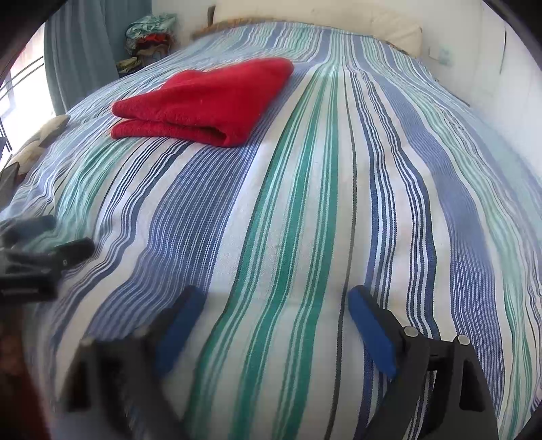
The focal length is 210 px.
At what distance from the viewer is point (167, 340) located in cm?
6.4

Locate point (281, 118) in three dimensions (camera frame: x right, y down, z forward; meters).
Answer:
(0.008, -0.112, 0.182)

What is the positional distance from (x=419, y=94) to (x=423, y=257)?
1.649ft

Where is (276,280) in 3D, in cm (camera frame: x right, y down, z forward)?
(0.2, 2.3, 10.3)

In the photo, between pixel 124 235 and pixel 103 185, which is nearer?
pixel 124 235

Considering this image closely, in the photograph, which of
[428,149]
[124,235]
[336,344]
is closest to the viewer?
[336,344]

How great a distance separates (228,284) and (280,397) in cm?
6.1

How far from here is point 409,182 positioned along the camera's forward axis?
0.13 meters

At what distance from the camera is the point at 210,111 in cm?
16.3

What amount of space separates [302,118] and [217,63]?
0.49 m

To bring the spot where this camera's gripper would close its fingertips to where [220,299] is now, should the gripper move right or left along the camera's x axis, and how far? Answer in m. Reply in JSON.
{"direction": "left", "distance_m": 0.027}

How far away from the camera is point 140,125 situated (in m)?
0.17

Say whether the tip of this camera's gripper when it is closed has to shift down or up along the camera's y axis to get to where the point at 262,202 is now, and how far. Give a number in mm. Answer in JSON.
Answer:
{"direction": "up", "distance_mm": 55}

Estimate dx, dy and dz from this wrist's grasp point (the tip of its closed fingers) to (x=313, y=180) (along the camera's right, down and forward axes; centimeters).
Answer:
(2.5, -7.1, 0.4)

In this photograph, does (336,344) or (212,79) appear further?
(212,79)

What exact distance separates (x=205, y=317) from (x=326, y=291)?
0.06 metres

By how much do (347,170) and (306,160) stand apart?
30mm

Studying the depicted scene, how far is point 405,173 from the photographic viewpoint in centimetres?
13.8

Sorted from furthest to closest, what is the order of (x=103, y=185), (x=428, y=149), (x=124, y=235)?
(x=428, y=149)
(x=103, y=185)
(x=124, y=235)

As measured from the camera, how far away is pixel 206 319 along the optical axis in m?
0.09

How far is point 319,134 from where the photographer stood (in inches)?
6.45

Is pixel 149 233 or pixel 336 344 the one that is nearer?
pixel 336 344

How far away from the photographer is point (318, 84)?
26.9 centimetres

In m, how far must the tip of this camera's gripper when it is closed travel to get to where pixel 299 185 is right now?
0.07

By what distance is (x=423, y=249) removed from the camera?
0.345 ft

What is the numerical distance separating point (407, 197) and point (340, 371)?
117mm

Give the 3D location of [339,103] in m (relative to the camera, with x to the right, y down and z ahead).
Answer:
(0.083, -0.162, 0.216)
